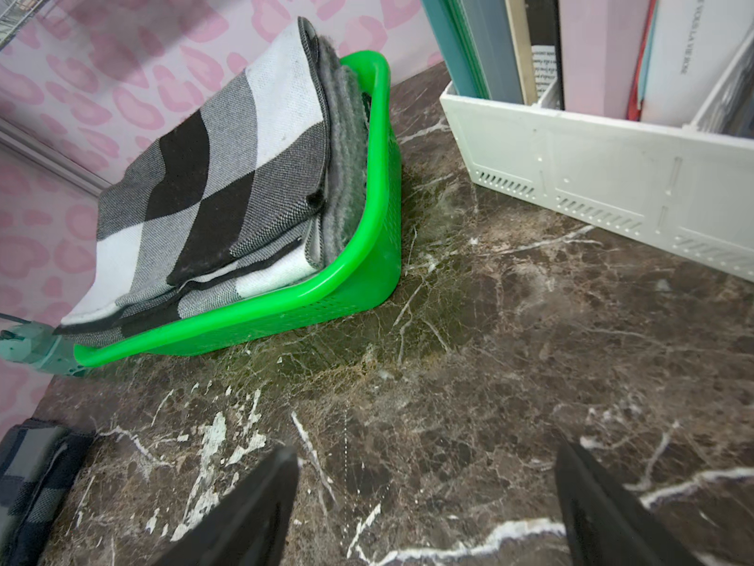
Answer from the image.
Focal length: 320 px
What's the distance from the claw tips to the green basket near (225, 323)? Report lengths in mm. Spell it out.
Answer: Two hundred millimetres.
